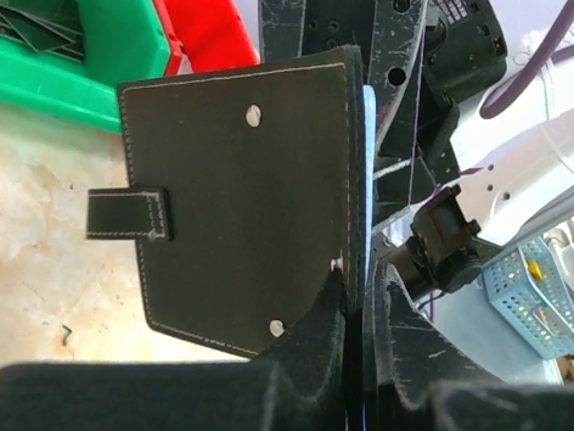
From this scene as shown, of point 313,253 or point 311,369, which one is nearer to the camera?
point 311,369

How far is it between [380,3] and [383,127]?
53 mm

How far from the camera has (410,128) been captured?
234 mm

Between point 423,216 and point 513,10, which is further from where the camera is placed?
point 513,10

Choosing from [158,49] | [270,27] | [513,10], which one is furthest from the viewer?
[513,10]

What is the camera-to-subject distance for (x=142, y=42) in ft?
1.30

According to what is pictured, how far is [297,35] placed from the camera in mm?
227

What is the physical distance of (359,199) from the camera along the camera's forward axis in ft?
0.41

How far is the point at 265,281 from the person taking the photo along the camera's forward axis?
6.64 inches

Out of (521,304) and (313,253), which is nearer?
(313,253)

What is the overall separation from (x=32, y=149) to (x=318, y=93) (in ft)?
0.92

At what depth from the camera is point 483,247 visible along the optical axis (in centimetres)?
49.6

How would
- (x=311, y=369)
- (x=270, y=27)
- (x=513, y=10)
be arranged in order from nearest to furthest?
(x=311, y=369), (x=270, y=27), (x=513, y=10)

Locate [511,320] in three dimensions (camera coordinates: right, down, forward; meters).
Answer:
(0.391, 0.184, 0.872)

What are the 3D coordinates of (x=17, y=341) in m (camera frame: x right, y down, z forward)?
(-0.134, 0.064, 0.288)

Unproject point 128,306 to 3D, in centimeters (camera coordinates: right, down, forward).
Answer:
(-9.7, 5.7, 34.8)

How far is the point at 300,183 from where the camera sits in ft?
0.49

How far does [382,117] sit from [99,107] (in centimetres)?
22.5

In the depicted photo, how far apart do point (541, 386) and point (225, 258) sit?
0.15 m

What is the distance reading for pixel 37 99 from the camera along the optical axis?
1.110ft

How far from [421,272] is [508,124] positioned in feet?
0.73

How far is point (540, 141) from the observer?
45.0 cm

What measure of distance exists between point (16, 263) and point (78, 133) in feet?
0.40
